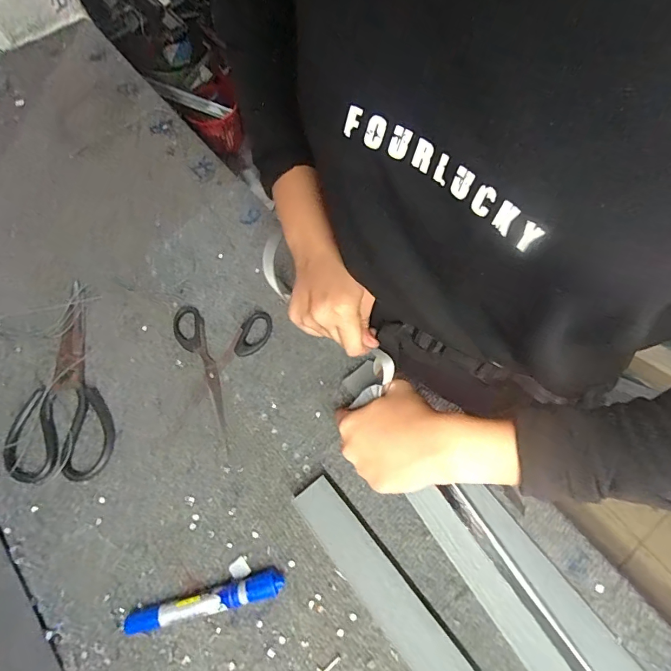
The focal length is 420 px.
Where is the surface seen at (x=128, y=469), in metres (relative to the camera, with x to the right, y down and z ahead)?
(-0.204, 0.132, 0.417)

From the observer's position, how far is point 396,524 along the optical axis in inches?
15.63

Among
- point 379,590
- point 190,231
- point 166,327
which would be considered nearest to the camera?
point 379,590

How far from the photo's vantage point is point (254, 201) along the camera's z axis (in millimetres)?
540

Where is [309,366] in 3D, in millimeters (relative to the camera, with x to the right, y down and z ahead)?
(-28, 33, 458)

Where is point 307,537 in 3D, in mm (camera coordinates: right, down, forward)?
(-26, 188, 395)

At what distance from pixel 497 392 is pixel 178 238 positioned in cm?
40.8

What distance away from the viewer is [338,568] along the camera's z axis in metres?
0.383

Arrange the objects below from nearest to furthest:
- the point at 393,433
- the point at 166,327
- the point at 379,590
the point at 393,433, the point at 379,590, the point at 166,327

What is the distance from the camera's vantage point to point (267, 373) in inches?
17.88

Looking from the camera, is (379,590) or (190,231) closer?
(379,590)

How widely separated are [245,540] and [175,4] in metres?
1.851

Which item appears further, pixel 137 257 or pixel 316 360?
pixel 137 257

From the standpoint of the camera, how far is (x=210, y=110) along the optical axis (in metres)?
1.638

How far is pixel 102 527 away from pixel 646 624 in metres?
0.488

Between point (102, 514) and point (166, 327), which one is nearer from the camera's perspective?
point (102, 514)

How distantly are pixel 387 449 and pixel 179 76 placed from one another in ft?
5.980

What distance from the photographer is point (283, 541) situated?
0.394m

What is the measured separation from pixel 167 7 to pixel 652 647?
2.024m

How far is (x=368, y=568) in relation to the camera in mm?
375

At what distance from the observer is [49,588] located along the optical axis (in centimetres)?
38.0

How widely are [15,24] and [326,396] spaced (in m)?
0.745

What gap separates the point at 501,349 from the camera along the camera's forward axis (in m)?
0.311
